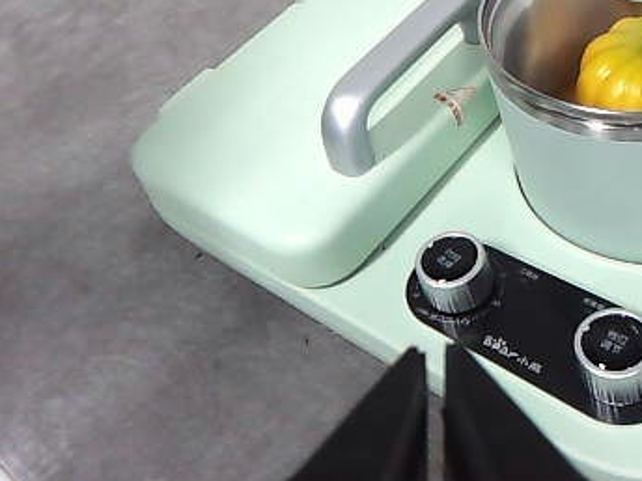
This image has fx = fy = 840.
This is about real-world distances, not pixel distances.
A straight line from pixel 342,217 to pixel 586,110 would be 13.5 centimetres long.
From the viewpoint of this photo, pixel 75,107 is 71.2 centimetres away.
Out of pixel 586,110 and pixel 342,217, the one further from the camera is pixel 342,217.
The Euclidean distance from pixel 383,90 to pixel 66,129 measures 36.8 centimetres.
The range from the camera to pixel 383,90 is 40.5 centimetres.
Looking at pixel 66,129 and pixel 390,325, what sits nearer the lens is pixel 390,325.
